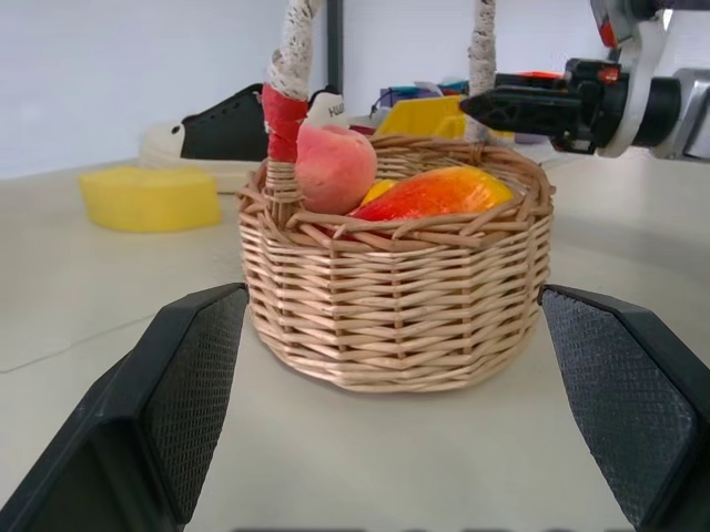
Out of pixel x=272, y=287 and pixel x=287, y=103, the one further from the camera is pixel x=272, y=287.
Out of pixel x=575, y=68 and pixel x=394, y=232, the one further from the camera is pixel x=575, y=68.
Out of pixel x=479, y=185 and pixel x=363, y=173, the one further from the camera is pixel x=363, y=173.
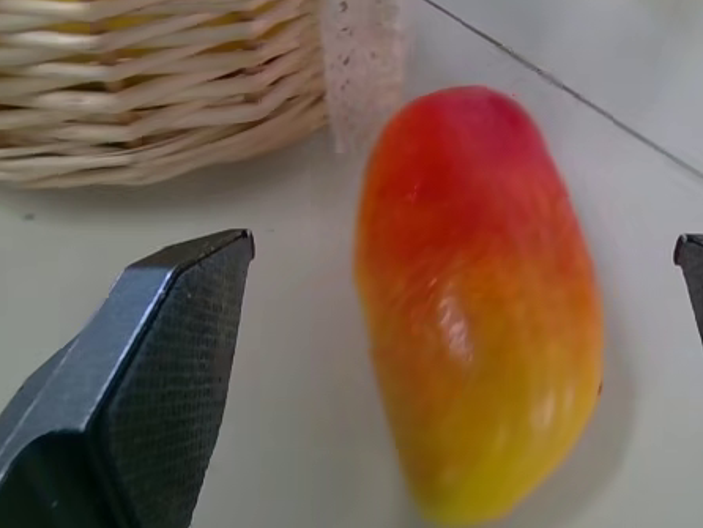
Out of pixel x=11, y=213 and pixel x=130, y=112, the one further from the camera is pixel x=11, y=213.
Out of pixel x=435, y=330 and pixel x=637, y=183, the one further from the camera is pixel x=637, y=183.
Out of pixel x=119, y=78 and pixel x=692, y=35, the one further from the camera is pixel x=692, y=35.
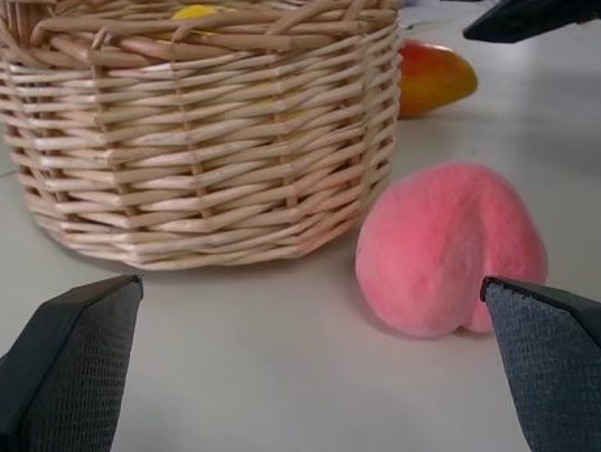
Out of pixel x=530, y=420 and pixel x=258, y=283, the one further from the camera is pixel x=258, y=283.
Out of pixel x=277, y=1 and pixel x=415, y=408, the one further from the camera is pixel x=277, y=1.
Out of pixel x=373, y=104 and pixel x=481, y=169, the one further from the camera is pixel x=373, y=104.
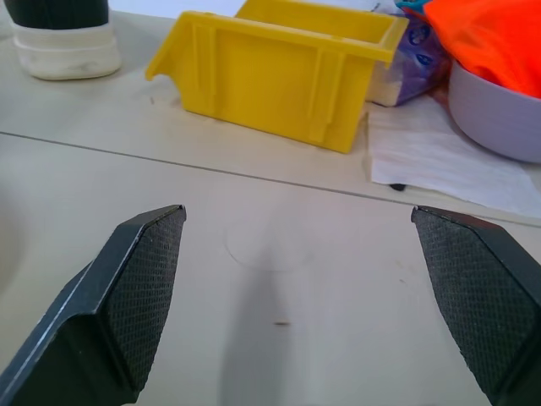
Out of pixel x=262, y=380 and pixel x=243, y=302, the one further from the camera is pixel x=243, y=302.
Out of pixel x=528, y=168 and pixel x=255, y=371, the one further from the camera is pixel x=528, y=168.
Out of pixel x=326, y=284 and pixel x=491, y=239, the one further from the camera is pixel x=326, y=284.
